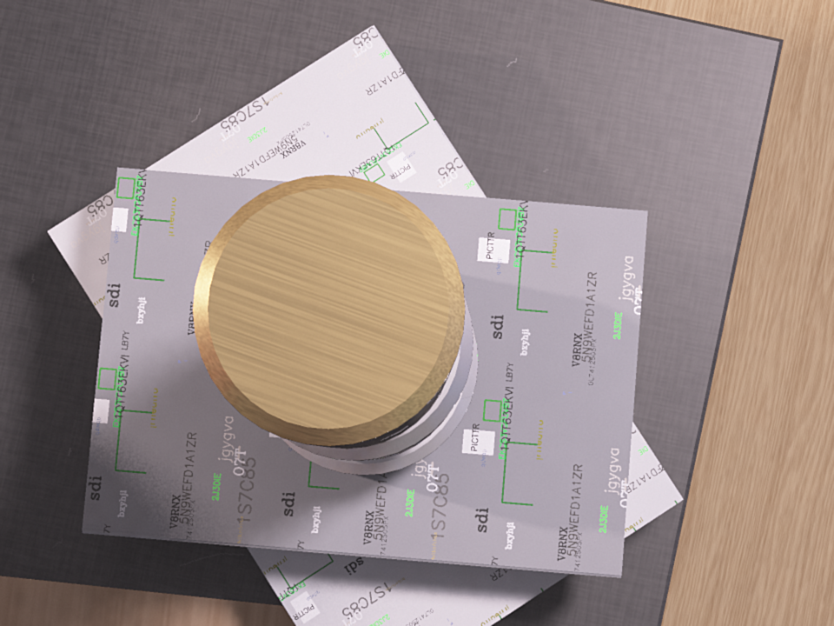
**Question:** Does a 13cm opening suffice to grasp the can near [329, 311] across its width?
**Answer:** Yep

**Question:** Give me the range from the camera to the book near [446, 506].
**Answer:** Depth: 68.2cm.

